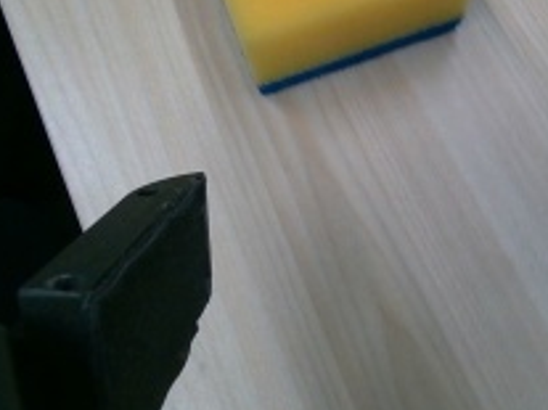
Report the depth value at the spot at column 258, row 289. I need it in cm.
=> Approximately 16.7 centimeters.
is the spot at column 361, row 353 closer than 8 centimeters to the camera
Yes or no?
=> no
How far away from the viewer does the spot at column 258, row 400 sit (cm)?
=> 16.1 centimeters, roughly.
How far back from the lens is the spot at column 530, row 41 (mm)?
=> Depth: 174 millimeters.
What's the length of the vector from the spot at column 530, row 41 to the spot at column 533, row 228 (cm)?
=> approx 6.2 centimeters
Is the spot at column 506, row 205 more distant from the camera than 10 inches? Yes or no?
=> no
